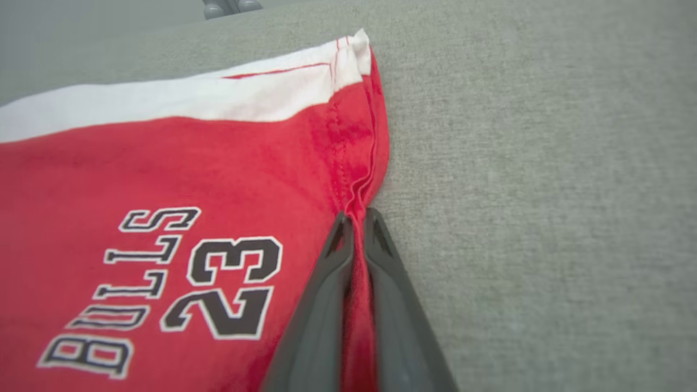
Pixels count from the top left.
Looking at this photo, what's the depth of the point at (258, 99), in mm? Roughly is fine. Answer in a sentence.

From the viewpoint of this photo, the point at (258, 99) is 129 millimeters away.

Not the pixel distance, the real one: how far is the point at (248, 207) from the point at (273, 53), in mm? Roughly is fine. Answer in a sentence.

Measured in 3D, the distance from the point at (248, 207) to the point at (273, 53) is 102 millimeters.

Say whether the point at (248, 207) is located less than 200 millimeters from the camera that shot this. Reply YES or NO.

YES

Which of the two, the point at (373, 254) or the point at (205, 96), is further from the camera? Answer in a sentence.

Of the point at (373, 254) and the point at (205, 96), the more distant from the viewpoint is the point at (205, 96).

Given the point at (360, 98) and the point at (273, 53), return the one closer to the camera. Answer in a sentence.

Between the point at (360, 98) and the point at (273, 53), the lens is nearest to the point at (360, 98).

I want to know how far the point at (429, 213) is from the camera. In mm, please. Roughly is fine. Answer in a sentence.

In camera coordinates, the point at (429, 213) has a depth of 97 millimeters.

The point at (360, 98) and the point at (373, 254): distance, in mm? Roughly is fine. Answer in a sentence.

The distance of the point at (360, 98) from the point at (373, 254) is about 69 millimeters.

